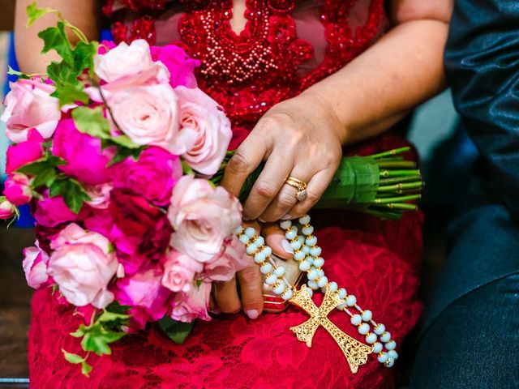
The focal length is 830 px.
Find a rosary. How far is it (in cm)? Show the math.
Pixel: (331, 296)
Endpoints: (251, 228), (386, 365)
Size in the image = sqrt((386 - 251)**2 + (365 - 228)**2) = 192 px
Actual size ~ 17.1 cm
Distance from the camera = focal length * actual size / size in the image = 830 * 17.1 / 192 = 73.9 cm
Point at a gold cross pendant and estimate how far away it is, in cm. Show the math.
Pixel: (322, 319)
Endpoints: (295, 292), (363, 364)
Size in the image = sqrt((363 - 295)**2 + (364 - 292)**2) = 99 px
Actual size ~ 8.7 cm
Distance from the camera = focal length * actual size / size in the image = 830 * 8.7 / 99 = 72.9 cm
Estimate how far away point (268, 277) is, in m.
0.71
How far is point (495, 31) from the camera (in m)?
0.78
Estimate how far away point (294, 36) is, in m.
0.78
